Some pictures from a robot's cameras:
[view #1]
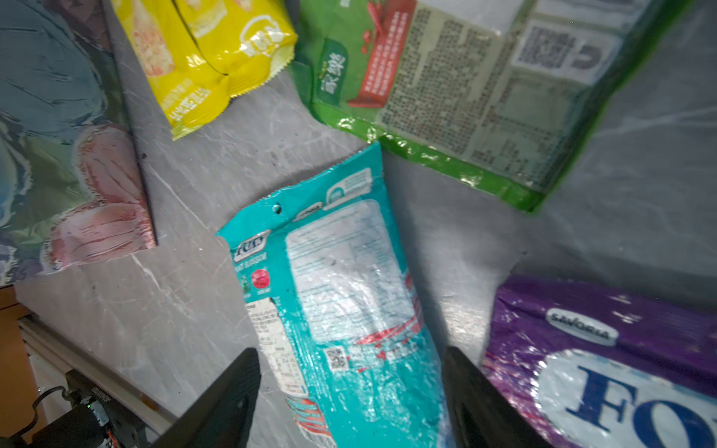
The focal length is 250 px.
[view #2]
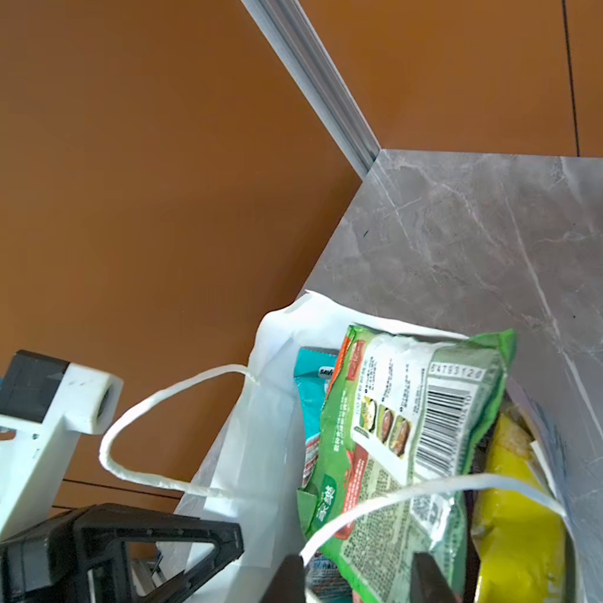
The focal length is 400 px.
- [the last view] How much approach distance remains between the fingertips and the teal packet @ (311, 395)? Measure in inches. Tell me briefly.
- Looks like 6.6 inches.
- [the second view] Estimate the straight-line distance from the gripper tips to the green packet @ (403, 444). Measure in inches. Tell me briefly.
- I'd put it at 3.7 inches.
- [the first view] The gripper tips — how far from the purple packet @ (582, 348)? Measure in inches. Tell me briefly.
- I estimate 3.8 inches.
